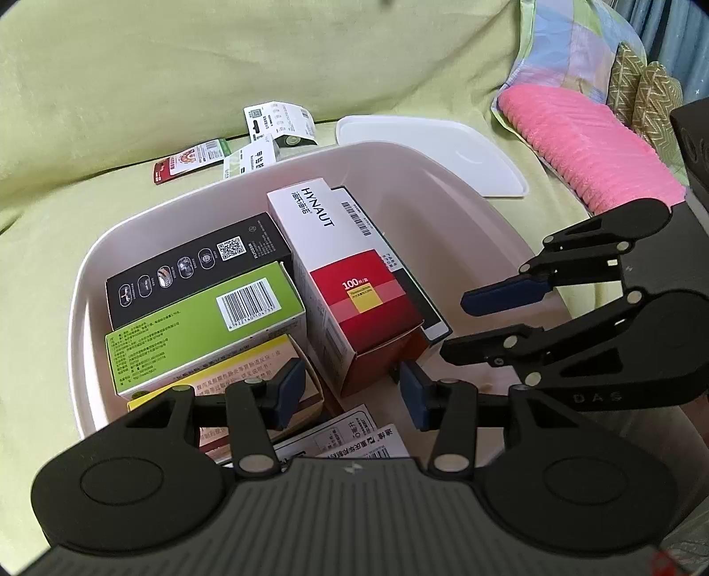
Estimate how far the HYNAUT box seen at (344, 270) lies from the green cover seen at (133, 80) in the physical scene.
A. 87 centimetres B. 41 centimetres
=> B.
Estimate how far point (186, 184) lies from point (371, 64) in the physical scene.
A. 22 centimetres B. 33 centimetres
=> B.
Estimate how far point (443, 258) lies from point (484, 348) in the physical scene.
A. 13 centimetres B. 8 centimetres
=> A.
Estimate how far point (152, 235) lies from point (396, 165) in the physical scene.
A. 12 centimetres B. 20 centimetres
=> B.
camera to the green cover seen at (133, 80) distance pls
A. 21 centimetres B. 30 centimetres
=> B.
how much deeper in the frame is point (371, 64) than the HYNAUT box seen at (344, 270)
A. 25 centimetres B. 5 centimetres C. 11 centimetres
=> A.
Point (186, 184) — depth?
A. 38 centimetres B. 147 centimetres C. 290 centimetres D. 75 centimetres
=> A.
Work out how far point (396, 165) is from the camera's viewpoint.
A. 46 centimetres B. 15 centimetres C. 26 centimetres D. 9 centimetres
=> C.
